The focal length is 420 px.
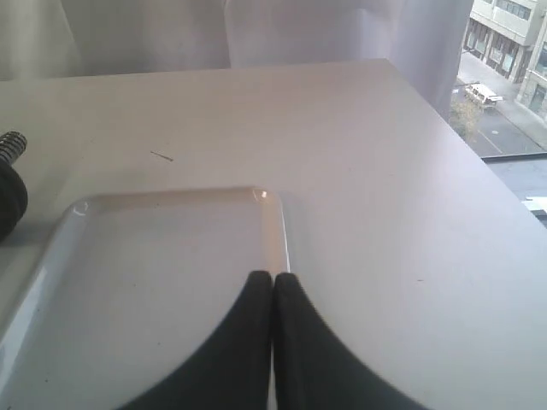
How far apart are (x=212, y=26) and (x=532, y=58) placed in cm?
176.6

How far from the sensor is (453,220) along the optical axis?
0.382 metres

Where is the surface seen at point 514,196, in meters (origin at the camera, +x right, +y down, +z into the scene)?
(0.230, 0.010, 0.404)

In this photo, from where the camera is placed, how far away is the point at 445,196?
1.349ft

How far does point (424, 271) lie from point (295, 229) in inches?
4.46

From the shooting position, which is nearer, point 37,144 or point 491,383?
point 491,383

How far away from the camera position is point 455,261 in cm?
34.1

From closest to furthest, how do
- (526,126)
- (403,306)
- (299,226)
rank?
1. (403,306)
2. (299,226)
3. (526,126)

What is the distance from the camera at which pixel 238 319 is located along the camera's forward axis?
92 mm

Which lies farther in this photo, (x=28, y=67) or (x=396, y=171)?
(x=28, y=67)

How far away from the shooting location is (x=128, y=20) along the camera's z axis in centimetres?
65.7

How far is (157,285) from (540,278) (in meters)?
0.294

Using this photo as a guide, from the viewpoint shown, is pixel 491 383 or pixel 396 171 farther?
pixel 396 171

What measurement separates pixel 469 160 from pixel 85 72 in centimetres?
60.4

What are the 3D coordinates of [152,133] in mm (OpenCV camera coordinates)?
(-154, -67, 541)

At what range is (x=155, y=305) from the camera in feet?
1.044

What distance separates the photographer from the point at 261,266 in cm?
34.6

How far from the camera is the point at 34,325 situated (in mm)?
307

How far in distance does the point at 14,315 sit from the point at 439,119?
0.498 metres

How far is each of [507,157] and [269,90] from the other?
1557 millimetres

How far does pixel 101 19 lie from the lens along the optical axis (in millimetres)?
655

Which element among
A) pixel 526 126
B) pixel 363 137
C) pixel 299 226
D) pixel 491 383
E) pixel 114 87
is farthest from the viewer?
pixel 526 126

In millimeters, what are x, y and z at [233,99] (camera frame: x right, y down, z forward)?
(-57, -127, 618)
